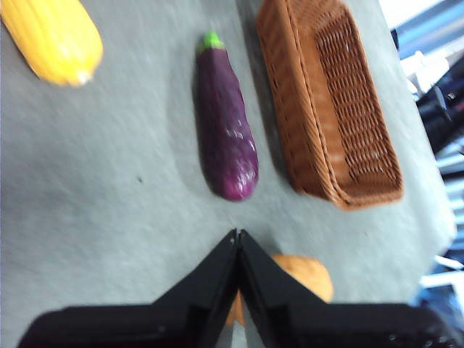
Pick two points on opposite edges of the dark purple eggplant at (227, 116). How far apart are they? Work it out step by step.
Actual size ≈ 4.8 cm
Edges: (195, 120), (245, 114)
Size in pixels = sqrt((245 - 195)^2 + (120 - 114)^2) = 50 px
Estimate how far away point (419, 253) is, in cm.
58.6
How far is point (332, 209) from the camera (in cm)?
42.0
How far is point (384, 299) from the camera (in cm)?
44.8
